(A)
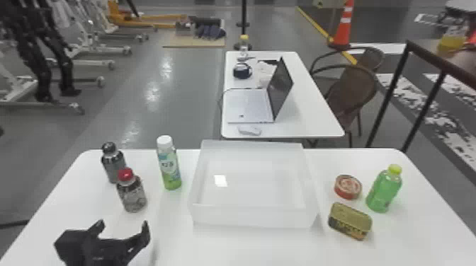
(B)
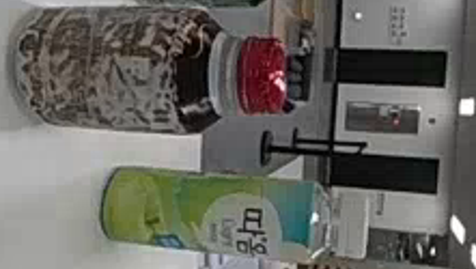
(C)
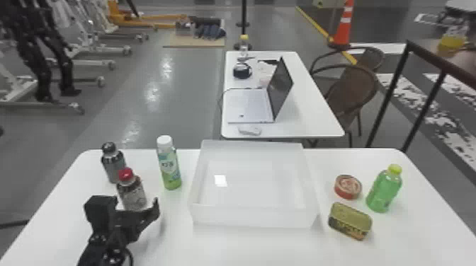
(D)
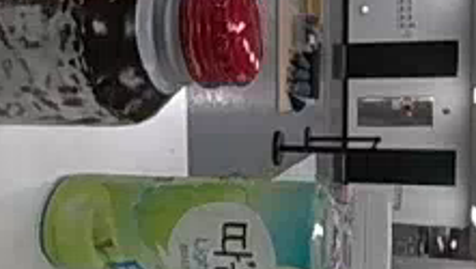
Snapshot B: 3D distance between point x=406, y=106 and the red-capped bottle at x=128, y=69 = 10.4 m.
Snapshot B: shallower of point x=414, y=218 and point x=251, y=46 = Point x=251, y=46.
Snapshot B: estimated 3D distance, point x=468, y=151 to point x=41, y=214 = 9.2 m.
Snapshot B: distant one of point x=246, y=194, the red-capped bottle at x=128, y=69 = Point x=246, y=194.
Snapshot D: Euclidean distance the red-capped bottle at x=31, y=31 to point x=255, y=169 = 4.0 m.
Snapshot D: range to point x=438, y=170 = 9.8 m.
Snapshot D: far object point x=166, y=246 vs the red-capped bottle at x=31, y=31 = Point x=166, y=246.
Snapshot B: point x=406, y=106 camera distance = 9.9 m.
